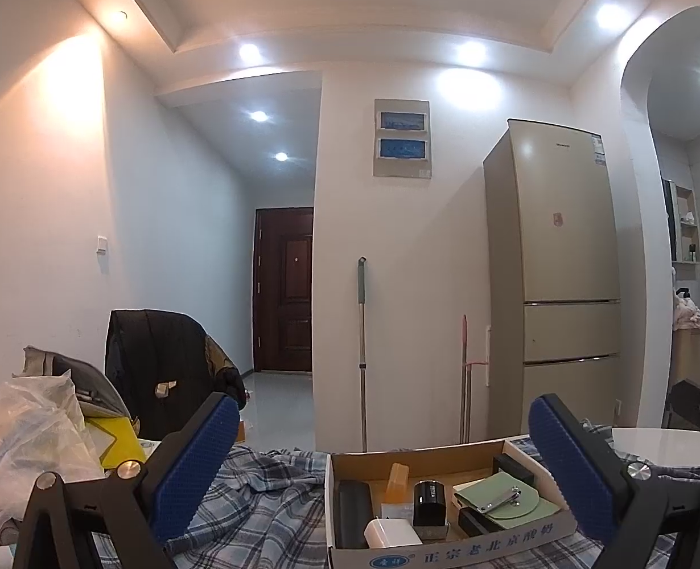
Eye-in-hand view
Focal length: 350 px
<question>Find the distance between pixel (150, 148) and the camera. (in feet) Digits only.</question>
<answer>6.9</answer>
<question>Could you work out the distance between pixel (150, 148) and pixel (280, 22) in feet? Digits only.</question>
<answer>4.1</answer>
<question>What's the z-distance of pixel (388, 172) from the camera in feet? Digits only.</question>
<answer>6.1</answer>
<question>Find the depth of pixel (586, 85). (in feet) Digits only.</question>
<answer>5.3</answer>
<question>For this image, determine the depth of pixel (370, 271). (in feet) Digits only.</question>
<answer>6.0</answer>
